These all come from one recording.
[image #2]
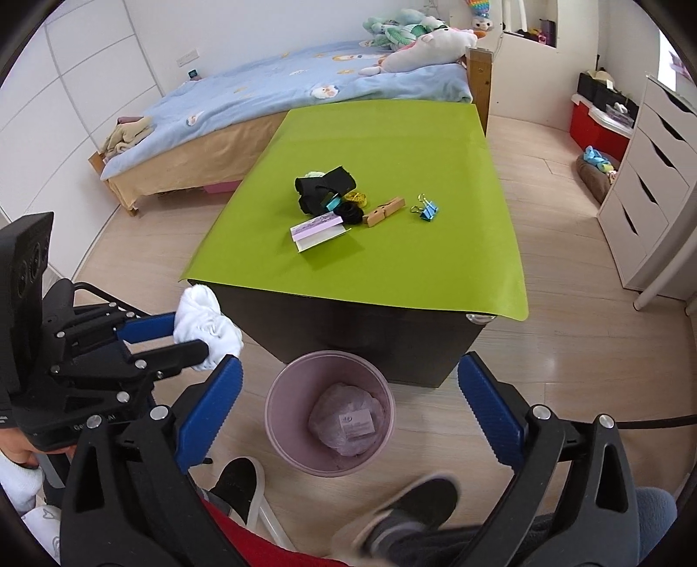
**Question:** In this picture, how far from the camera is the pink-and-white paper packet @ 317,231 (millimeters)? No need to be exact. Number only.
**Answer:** 316

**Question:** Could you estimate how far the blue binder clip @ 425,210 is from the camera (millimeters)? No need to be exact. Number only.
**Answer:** 318

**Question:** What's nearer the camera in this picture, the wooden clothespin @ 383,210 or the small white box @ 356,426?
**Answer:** wooden clothespin

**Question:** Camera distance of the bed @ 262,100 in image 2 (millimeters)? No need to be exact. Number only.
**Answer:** 673

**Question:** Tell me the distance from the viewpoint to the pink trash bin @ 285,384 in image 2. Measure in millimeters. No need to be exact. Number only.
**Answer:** 435

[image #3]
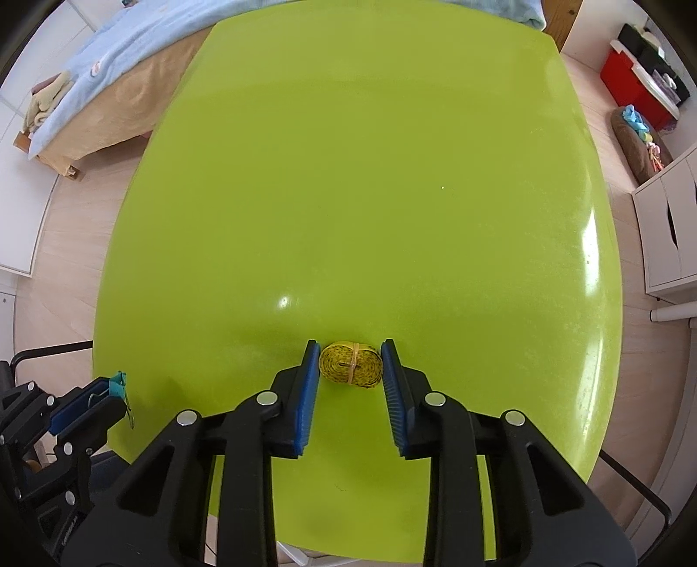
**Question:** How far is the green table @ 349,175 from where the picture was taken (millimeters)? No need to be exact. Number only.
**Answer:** 153

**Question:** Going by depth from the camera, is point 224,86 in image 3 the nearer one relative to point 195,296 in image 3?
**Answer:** No.

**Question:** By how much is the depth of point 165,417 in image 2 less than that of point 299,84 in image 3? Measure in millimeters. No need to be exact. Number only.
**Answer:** 111

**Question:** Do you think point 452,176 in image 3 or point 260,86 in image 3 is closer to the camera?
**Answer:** point 452,176 in image 3

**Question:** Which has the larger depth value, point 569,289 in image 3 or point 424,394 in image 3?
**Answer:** point 569,289 in image 3

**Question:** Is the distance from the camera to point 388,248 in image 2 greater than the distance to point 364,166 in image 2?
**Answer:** No.

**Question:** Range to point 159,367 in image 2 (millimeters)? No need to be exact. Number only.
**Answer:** 120

